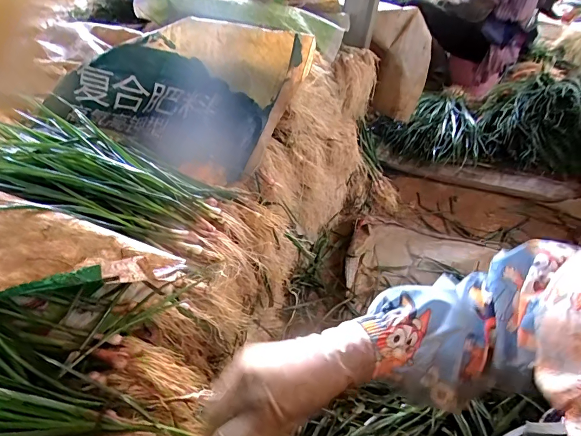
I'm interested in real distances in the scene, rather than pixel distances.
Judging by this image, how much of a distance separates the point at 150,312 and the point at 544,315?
0.38m

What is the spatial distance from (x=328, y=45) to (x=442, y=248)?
62.1 centimetres

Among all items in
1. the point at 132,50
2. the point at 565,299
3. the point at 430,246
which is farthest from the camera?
the point at 430,246

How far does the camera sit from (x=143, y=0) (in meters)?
0.95

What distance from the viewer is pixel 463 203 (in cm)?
123.3

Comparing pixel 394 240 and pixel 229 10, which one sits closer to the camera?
pixel 229 10

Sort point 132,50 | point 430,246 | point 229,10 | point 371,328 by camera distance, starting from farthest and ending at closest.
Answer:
point 430,246, point 229,10, point 132,50, point 371,328

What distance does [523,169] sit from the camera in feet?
4.11

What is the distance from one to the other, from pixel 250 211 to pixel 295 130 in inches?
11.60

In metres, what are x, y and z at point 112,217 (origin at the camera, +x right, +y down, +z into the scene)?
(-0.239, 0.000, 0.498)

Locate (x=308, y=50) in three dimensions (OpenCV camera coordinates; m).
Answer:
(0.035, -0.332, 0.736)

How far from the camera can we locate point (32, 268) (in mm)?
407

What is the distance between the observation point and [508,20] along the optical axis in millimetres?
1684

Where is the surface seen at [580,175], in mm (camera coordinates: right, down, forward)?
(965, -141, 1237)

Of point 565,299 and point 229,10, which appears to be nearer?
point 565,299

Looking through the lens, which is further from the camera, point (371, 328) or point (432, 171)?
point (432, 171)

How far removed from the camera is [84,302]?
1.399 ft

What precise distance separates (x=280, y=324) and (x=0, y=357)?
0.54 meters

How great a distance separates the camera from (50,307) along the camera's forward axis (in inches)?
16.67

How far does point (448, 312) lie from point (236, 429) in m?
0.19

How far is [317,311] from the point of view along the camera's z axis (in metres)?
0.87

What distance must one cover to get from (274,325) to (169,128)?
469 mm

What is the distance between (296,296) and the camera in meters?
0.89
